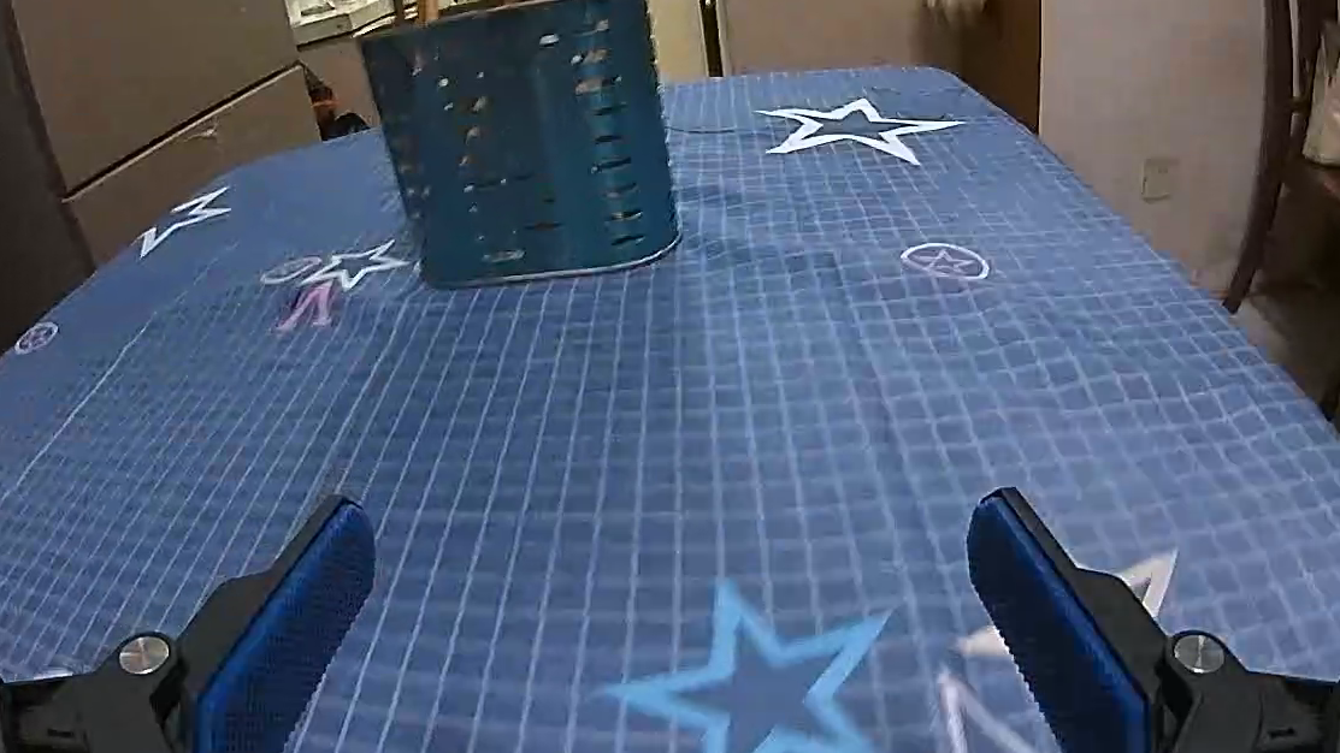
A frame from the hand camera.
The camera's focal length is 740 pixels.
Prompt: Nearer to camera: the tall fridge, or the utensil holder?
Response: The utensil holder.

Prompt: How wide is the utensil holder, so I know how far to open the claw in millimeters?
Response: 138 mm.

